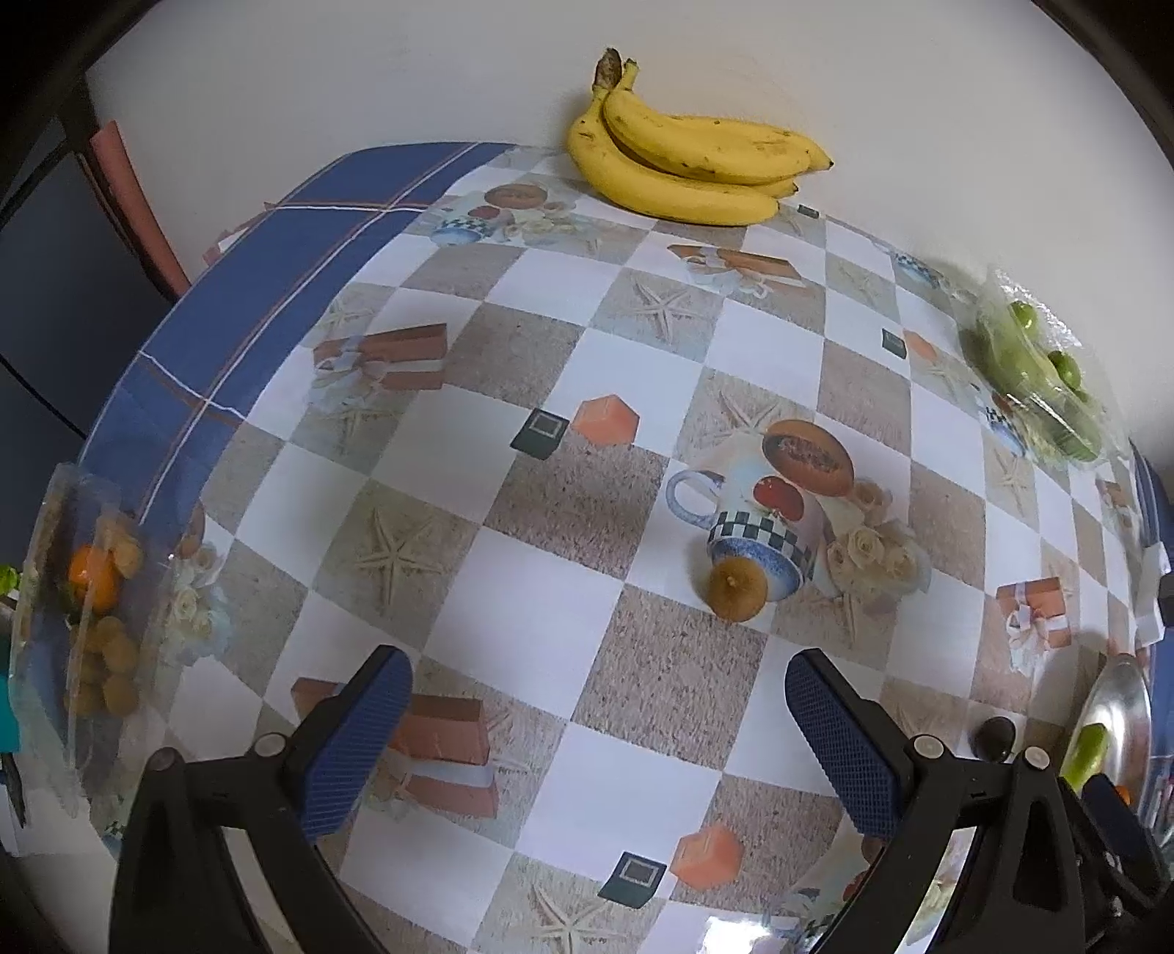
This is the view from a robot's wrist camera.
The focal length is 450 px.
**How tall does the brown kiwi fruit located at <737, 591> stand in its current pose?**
0.8 inches

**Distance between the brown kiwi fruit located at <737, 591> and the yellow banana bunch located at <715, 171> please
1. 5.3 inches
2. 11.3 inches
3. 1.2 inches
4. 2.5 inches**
2

